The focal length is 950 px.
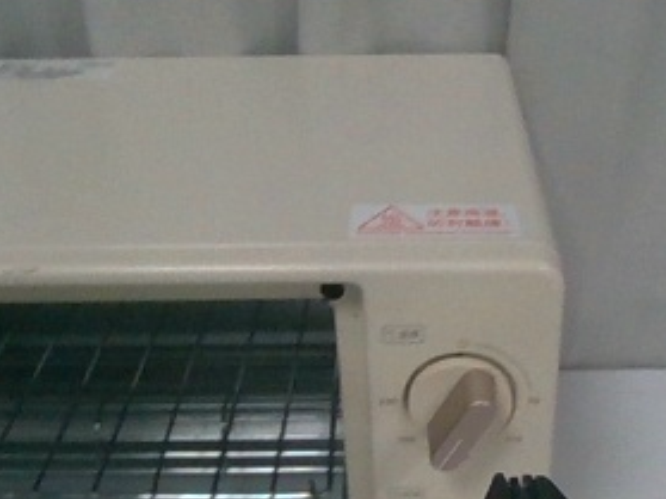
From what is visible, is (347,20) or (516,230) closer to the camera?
(516,230)

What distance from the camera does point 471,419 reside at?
0.974ft

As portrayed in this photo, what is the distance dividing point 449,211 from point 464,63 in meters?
0.153

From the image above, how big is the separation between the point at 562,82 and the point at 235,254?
23.2 centimetres

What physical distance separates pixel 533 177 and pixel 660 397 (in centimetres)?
26.5

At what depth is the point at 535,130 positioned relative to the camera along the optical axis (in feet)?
1.582

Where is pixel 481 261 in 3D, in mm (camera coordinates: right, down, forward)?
(46, 4, 293)

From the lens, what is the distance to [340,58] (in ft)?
1.514

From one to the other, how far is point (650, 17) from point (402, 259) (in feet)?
0.749

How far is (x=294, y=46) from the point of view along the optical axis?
0.475 meters

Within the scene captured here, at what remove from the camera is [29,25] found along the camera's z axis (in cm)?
48.2

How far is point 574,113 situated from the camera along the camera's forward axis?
18.72 inches

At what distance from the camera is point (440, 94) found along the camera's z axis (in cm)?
41.7

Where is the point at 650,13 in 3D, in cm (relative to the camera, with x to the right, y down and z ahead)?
(15.1, -11.2, 44.4)

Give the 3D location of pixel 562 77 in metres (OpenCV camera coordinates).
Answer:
(0.113, -0.085, 0.464)

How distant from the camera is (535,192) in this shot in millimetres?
336

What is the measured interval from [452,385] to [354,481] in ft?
0.191

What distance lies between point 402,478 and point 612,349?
0.910ft

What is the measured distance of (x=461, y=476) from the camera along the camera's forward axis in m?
0.332

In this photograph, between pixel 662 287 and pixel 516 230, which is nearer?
pixel 516 230

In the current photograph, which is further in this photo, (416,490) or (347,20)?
(347,20)
